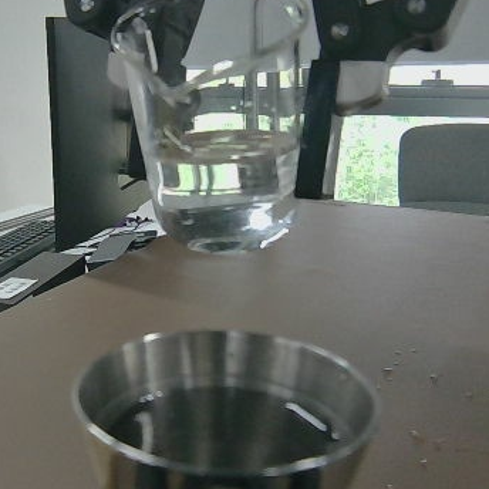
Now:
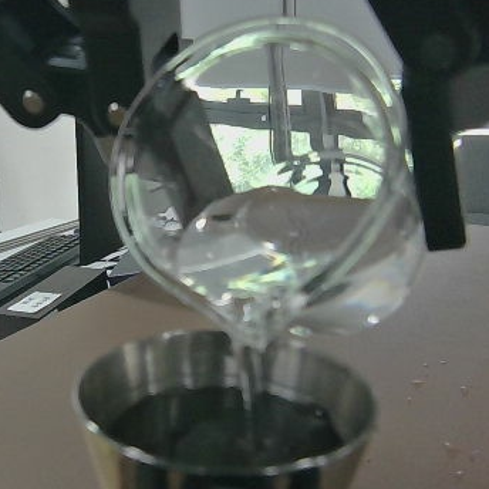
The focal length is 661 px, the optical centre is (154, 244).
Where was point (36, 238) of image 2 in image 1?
[16, 223]
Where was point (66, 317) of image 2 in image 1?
[41, 303]
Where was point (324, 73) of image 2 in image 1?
moved
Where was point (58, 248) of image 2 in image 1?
[38, 233]
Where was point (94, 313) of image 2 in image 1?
[67, 299]
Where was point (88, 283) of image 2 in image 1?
[66, 269]
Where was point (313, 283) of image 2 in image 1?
moved
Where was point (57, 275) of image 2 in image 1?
[35, 260]
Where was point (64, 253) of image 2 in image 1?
[44, 239]
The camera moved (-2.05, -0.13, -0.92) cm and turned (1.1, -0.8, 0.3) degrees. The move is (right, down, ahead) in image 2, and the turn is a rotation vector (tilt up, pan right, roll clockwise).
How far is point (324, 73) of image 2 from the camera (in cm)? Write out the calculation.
Match in image 1: it moved, so can't triangulate
Depth ≈ 12.4 cm
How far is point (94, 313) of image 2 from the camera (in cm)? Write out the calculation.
Match in image 1: (67, 299)
Lens distortion: small
Corrected for the turn = (67, 299) rotated by (-1.1, 0.8, -0.3) degrees = (77, 312)
Shift in x = 77 − 94 = -17 px
Pixels from centre = 77 − 154 = -77 px
Depth = (focal length × move right − pixels from centre × move ahead) ÷ shift = (661 × (-2.05) − (-77) × (-0.92)) ÷ (-17) = (-1355.05 − 70.84) ÷ (-17) = -1425.89 ÷ (-17) = 83.9 cm
